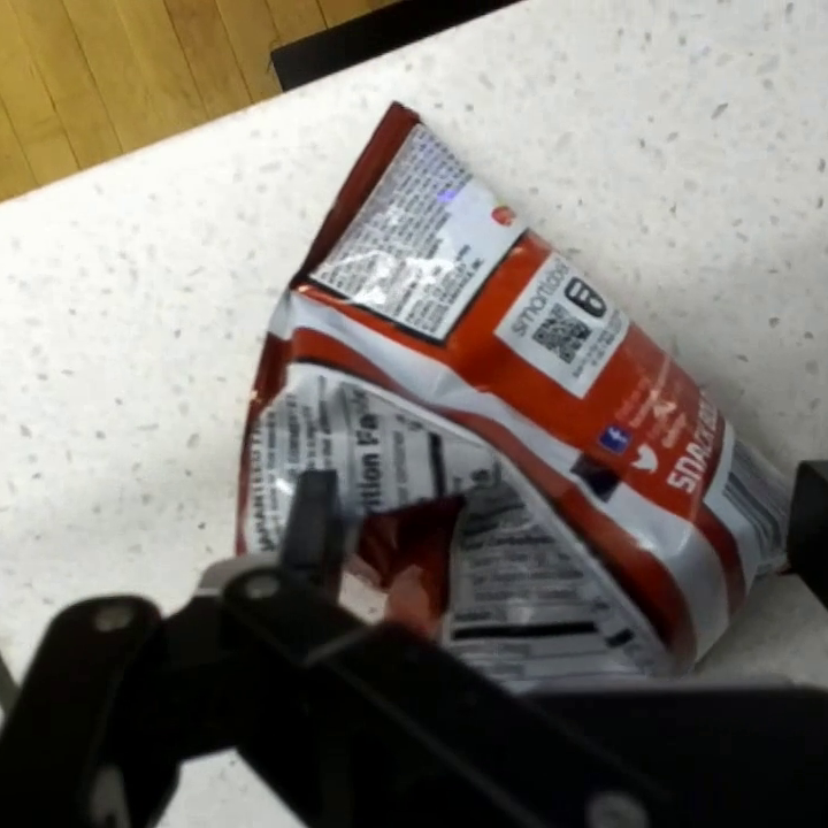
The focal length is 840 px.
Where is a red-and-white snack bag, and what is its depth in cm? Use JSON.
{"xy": [556, 484], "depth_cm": 16.4}
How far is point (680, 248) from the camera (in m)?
0.211
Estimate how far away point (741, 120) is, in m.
0.205
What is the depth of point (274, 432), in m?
0.172
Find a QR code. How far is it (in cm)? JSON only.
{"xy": [561, 331], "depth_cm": 18.0}
